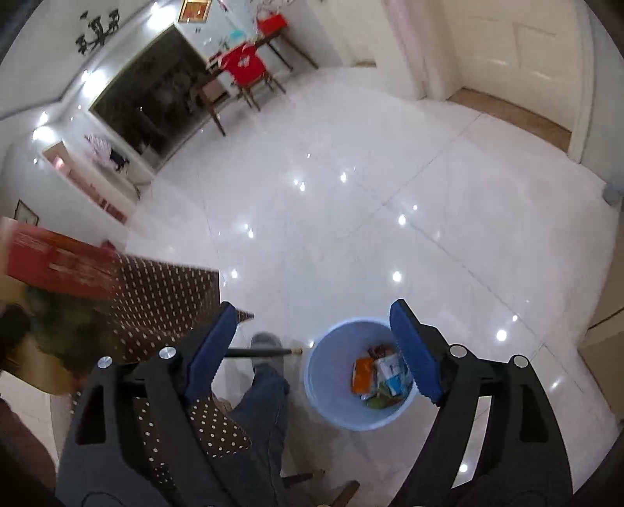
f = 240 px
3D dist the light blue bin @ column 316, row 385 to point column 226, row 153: 2289 millimeters
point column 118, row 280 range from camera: 244 millimeters
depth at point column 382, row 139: 1194 millimeters
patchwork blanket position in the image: No patchwork blanket visible
